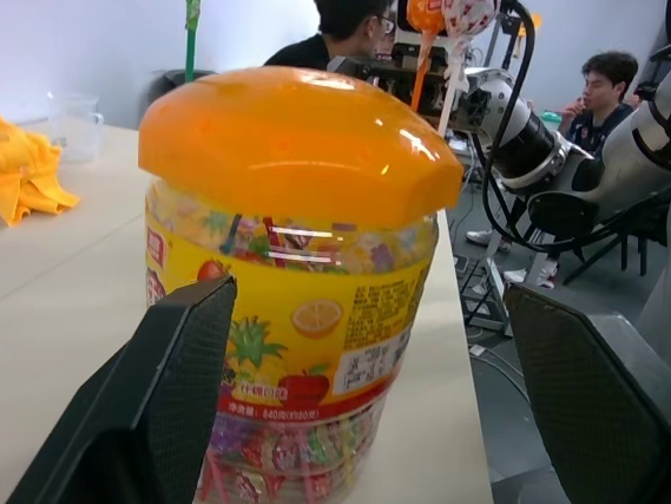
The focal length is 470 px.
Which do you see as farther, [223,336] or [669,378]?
[223,336]

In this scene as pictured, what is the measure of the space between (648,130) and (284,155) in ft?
1.134

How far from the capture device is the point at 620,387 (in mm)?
64

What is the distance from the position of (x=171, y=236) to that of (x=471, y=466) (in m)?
0.246

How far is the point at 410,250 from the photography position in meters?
0.172

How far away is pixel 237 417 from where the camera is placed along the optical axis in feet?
0.561

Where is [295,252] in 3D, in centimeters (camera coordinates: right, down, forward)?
(-1.3, 0.0, 14.8)

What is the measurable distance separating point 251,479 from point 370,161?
0.143 m

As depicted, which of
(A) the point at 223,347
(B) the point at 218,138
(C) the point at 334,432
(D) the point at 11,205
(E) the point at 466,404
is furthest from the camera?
(D) the point at 11,205

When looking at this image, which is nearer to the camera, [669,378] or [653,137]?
[669,378]

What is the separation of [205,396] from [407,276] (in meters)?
0.107

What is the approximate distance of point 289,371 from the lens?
0.528 feet

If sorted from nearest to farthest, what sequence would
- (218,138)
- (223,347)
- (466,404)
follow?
(223,347) → (218,138) → (466,404)

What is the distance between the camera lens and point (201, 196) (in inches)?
5.89

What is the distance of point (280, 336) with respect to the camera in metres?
0.154

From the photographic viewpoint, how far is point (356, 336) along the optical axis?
16.7 cm

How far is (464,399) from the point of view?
35.5cm

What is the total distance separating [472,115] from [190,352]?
37.3 centimetres

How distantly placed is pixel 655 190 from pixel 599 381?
1.309 feet

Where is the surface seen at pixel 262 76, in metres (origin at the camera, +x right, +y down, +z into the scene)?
(-0.027, -0.066, 0.176)

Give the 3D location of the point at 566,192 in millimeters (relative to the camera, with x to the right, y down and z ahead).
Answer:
(211, -54, 428)

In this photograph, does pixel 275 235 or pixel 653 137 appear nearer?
pixel 275 235

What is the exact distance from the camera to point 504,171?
44.8cm
